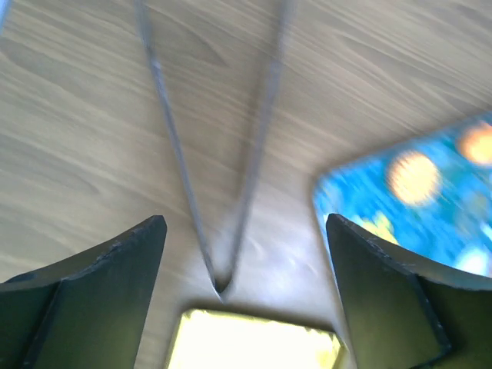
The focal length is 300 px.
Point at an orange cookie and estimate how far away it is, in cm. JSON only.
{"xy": [413, 177], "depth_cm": 27.4}
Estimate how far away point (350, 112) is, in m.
0.27
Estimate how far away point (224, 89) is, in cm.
25.7
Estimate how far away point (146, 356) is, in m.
0.29
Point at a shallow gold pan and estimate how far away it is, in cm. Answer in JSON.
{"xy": [214, 340], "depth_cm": 29.3}
